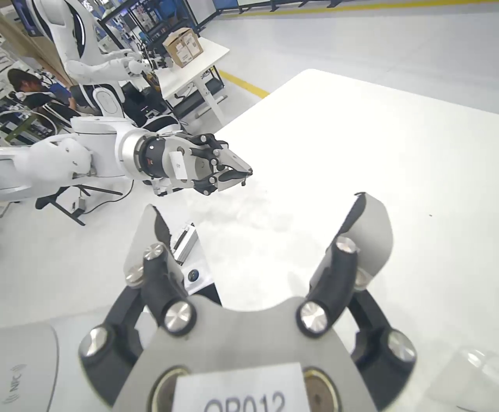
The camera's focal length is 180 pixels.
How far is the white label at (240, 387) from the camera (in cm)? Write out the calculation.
Real span ≈ 3.3 cm
Opposite edges: (175, 387), (305, 387)
Span in the image = 305 - 175 = 130 px
Depth = focal length · real span / span in the image = 180 · 3.3 / 130 = 4.6 cm
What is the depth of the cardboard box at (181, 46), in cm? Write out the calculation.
Real span ≈ 25.8 cm
Opposite edges: (169, 55), (197, 36)
Span in the image = √((197 - 169)² + (55 - 36)²) = 34 px
Depth = focal length · real span / span in the image = 180 · 25.8 / 34 = 136.6 cm
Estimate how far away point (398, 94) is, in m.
0.404
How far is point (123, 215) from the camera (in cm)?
177.9
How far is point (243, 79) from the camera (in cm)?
216.5
